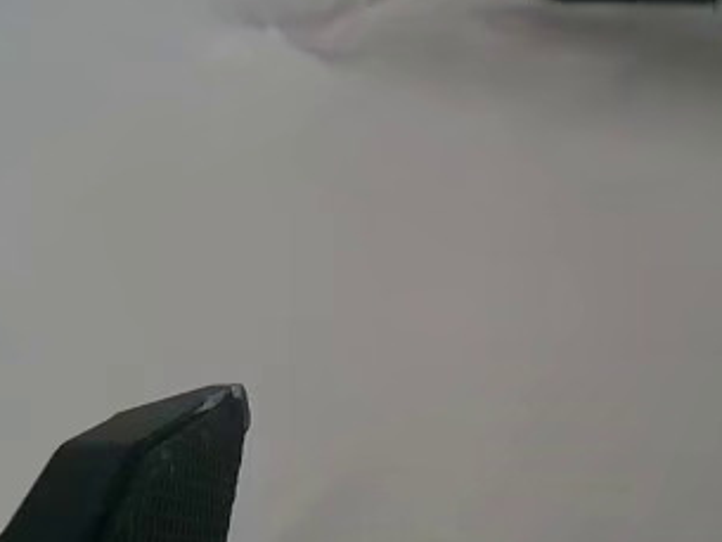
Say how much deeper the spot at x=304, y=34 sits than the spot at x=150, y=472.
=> 0.224 meters farther.
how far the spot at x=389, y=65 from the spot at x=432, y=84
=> That's roughly 0.016 meters.
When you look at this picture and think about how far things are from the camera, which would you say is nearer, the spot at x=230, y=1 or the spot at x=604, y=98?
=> The spot at x=604, y=98 is in front.
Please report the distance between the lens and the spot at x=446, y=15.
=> Around 0.307 meters.
